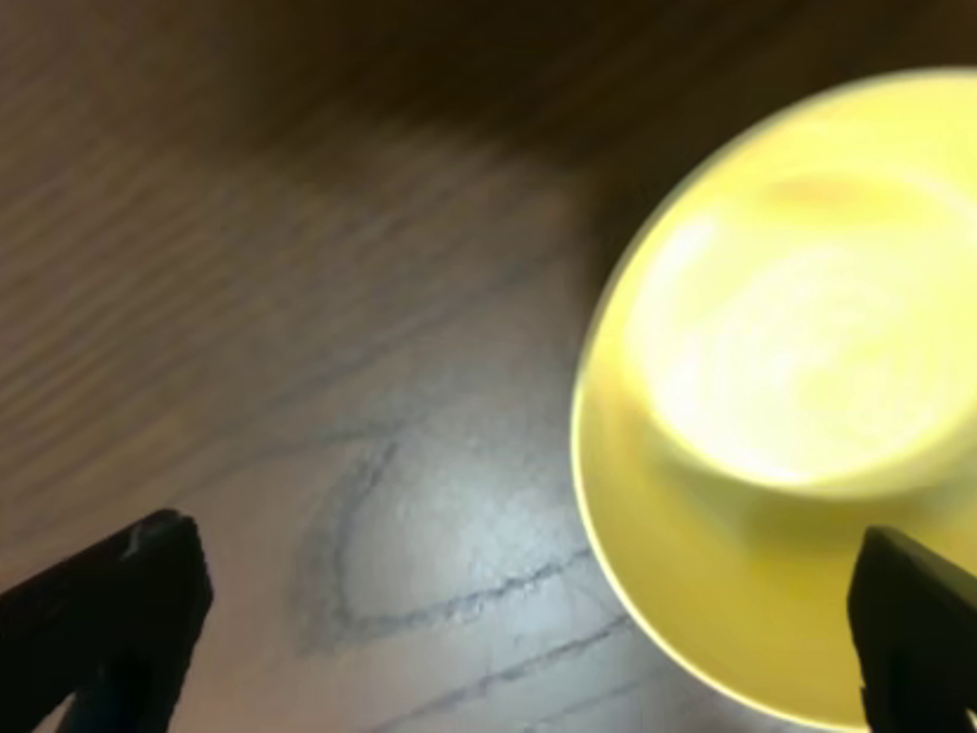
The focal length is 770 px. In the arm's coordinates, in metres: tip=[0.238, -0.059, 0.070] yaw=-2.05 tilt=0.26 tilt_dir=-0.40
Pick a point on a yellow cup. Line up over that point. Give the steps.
Yellow cup: pixel (933, 340)
Spot straight below the gripper: (526, 395)
Error right in the image ≈ 0.089 m
Error up in the image ≈ 0.015 m
Image right, in the arm's axes = (cos(yaw), sin(yaw)) = (cos(-2.05), sin(-2.05)) = (-0.461, -0.887)
Image up, in the arm's axes = (-sin(yaw), cos(yaw)) = (0.887, -0.461)
Move = error right × image right + error up × image up = 0.089 × (-0.461, -0.887) + 0.015 × (0.887, -0.461) = (-0.028, -0.086) m
New position = tip + move = (0.238, -0.059) + (-0.028, -0.086) = (0.210, -0.145) m
Length of the move = √((-0.028)² + (-0.086)²) = 0.090 m
Lined up before moving (within 0.02 m)? 0.090 ≥ 0.02, so no
